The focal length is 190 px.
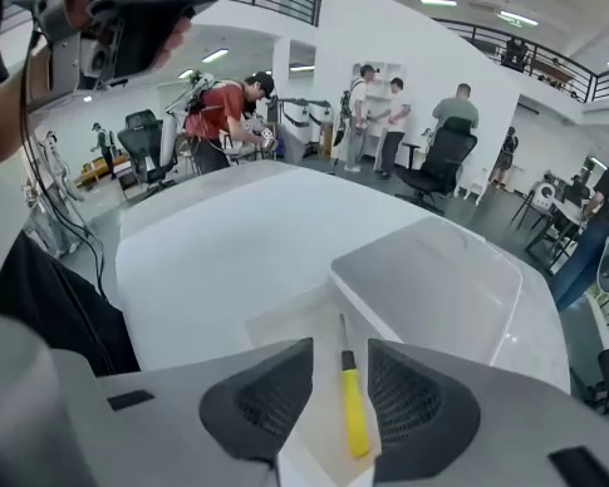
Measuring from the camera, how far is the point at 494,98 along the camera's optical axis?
5.033ft

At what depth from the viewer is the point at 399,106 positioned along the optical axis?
2229 mm

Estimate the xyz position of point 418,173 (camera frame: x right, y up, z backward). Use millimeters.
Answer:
(1210, 781, -1753)

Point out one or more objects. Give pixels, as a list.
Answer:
- shallow open box (295, 313)
- yellow handle (354, 403)
- deeper white container (443, 298)

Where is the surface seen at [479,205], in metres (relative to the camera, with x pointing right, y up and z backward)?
(2.762, 0.662, -2.232)

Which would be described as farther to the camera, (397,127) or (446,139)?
(397,127)

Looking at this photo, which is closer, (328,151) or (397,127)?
(397,127)

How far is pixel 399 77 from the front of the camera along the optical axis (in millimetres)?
2304

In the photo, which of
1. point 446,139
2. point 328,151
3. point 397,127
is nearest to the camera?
point 446,139

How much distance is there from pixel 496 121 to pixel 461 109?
92.0 centimetres

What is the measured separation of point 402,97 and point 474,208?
2.026 m

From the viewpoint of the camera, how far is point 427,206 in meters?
1.817

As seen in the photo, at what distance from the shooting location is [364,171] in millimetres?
2925

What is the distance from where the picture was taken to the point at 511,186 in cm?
298.2

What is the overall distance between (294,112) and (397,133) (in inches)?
68.01

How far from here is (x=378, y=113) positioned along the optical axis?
2.777 m

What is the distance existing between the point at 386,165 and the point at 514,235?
2215mm

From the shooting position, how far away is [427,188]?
1.512 metres
